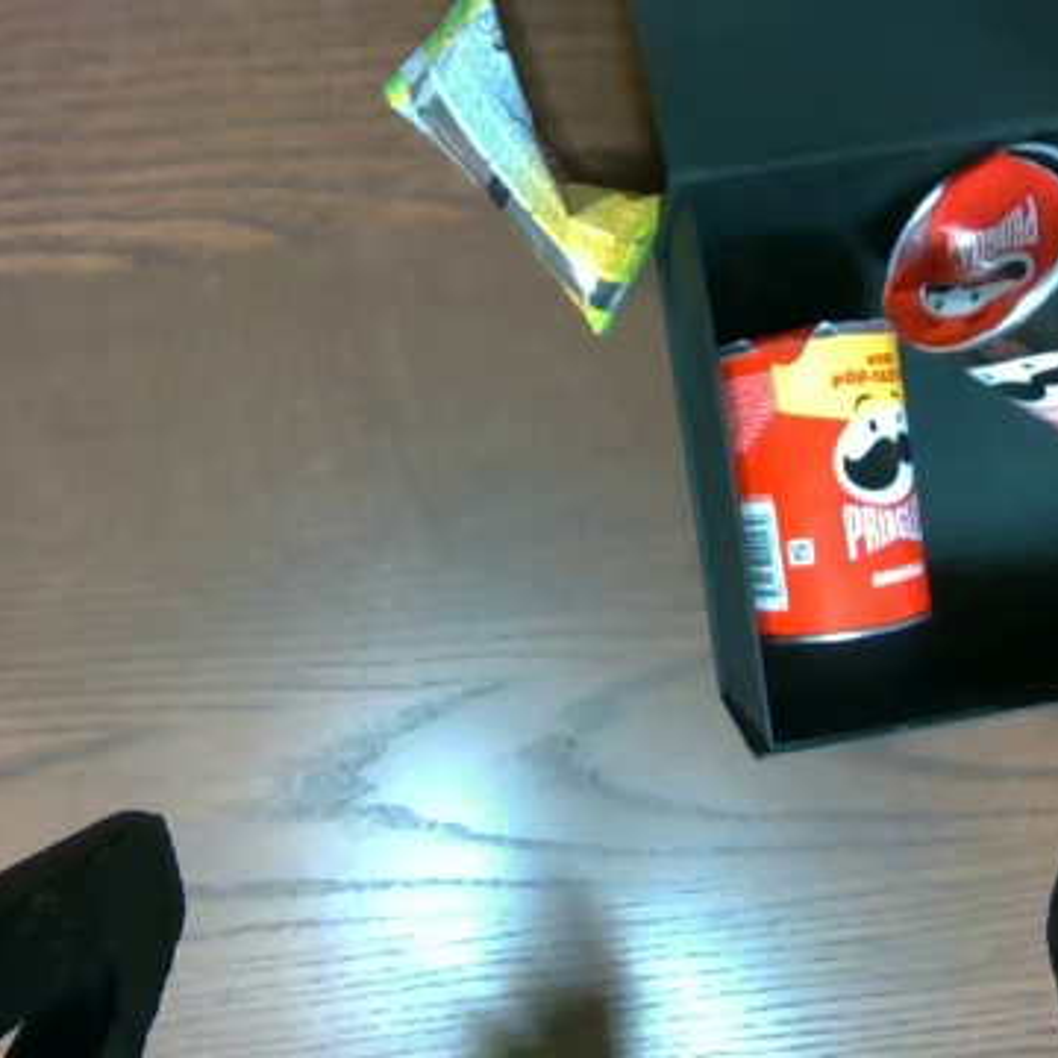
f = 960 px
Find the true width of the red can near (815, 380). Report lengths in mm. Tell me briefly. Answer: The width across the red can near (815, 380) works out to 57 mm.
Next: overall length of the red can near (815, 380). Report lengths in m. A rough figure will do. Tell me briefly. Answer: The physical length of the red can near (815, 380) comes to roughly 0.10 m.
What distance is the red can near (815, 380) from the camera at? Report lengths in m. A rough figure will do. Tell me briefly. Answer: The red can near (815, 380) has a depth from the camera of 0.30 m.
